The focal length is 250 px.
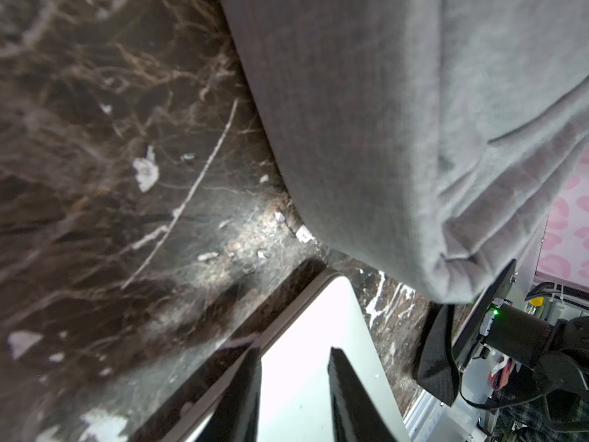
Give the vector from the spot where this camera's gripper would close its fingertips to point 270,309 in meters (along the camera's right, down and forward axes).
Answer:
(-0.012, -0.012, 0.018)

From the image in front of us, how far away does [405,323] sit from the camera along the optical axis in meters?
0.211

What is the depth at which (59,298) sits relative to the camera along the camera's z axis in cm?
6.7

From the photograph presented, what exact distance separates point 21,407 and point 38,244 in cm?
4.5

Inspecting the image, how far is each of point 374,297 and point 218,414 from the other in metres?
0.126

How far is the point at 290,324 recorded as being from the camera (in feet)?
0.364

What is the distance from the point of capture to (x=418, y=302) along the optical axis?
0.711ft

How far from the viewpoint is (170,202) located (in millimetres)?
77

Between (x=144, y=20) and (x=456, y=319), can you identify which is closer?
(x=144, y=20)

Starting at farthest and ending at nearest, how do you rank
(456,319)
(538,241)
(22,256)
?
(538,241)
(456,319)
(22,256)

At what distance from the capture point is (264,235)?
0.101 meters

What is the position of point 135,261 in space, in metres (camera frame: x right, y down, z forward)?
(-0.048, 0.012, 0.075)

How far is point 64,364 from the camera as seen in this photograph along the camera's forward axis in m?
0.071

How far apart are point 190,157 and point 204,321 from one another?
0.057 m

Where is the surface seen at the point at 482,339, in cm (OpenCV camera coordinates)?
(27.5, 16.1, 36.0)

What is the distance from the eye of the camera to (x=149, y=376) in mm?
88

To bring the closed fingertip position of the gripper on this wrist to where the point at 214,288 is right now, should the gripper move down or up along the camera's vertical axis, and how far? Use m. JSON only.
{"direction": "up", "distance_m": 0.026}

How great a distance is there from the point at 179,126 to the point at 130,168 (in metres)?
0.018

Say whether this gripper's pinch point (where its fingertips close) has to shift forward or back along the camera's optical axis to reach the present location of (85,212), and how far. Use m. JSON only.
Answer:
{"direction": "back", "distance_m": 0.030}

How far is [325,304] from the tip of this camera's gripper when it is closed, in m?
0.032

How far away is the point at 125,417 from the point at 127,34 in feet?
0.367

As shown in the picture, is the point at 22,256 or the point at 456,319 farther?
the point at 456,319

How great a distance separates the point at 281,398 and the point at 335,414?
0.044 m

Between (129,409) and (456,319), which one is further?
(456,319)

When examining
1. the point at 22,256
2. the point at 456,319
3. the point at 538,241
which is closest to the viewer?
the point at 22,256

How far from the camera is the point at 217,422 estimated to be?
0.062 metres

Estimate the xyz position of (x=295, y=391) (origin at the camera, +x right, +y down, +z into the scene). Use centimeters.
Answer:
(0.0, 8.0, 12.4)
